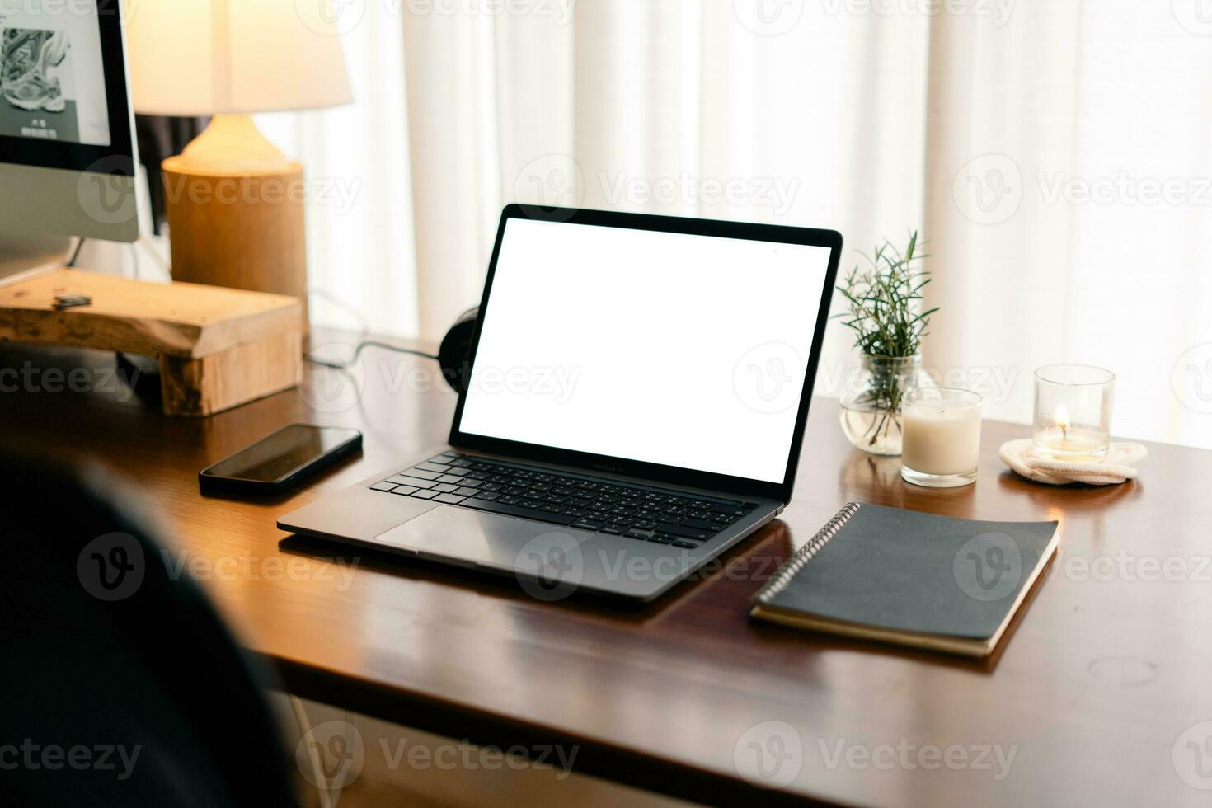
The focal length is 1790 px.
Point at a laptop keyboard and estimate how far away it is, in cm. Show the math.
Location: (567, 500)
Opposite edges: (374, 485), (735, 521)
Apparent size = √((735 − 374)² + (521 − 485)²) = 363 px
Actual size ≈ 27.7 cm
Distance = focal length × actual size / apparent size = 1790 × 27.7 / 363 = 136.6 cm
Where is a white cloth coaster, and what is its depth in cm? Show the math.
Location: (1070, 470)
Opposite edges: (1002, 462), (1143, 459)
Apparent size = √((1143 − 1002)² + (462 − 459)²) = 141 px
Actual size ≈ 11.3 cm
Distance = focal length × actual size / apparent size = 1790 × 11.3 / 141 = 143.5 cm
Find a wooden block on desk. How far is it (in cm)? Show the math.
Location: (231, 376)
Opposite edges: (162, 395), (302, 355)
Apparent size = √((302 − 162)² + (395 − 355)²) = 146 px
Actual size ≈ 13.5 cm
Distance = focal length × actual size / apparent size = 1790 × 13.5 / 146 = 165.5 cm
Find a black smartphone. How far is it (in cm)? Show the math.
Location: (280, 459)
Opposite edges: (199, 485), (361, 434)
Apparent size = √((361 − 199)² + (485 − 434)²) = 170 px
Actual size ≈ 14.0 cm
Distance = focal length × actual size / apparent size = 1790 × 14.0 / 170 = 147.4 cm
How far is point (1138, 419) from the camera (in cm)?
205.1
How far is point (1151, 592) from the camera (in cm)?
124.5
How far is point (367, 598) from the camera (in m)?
1.248
